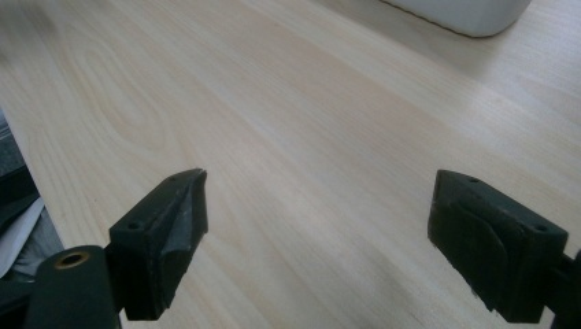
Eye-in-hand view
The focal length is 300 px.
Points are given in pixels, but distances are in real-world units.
The vector from the point at (332, 230) to the point at (362, 185) has a length of 3 cm.
The difference in camera distance, the point at (270, 88) minus the point at (362, 185), is 4 cm.
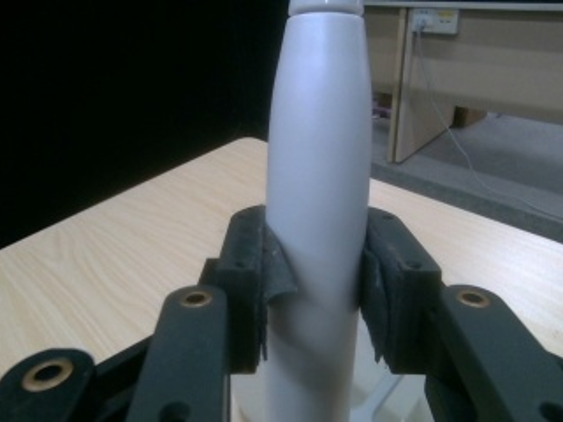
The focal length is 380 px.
The vector from the point at (215, 329) to the point at (511, 181) has a length of 191 cm.
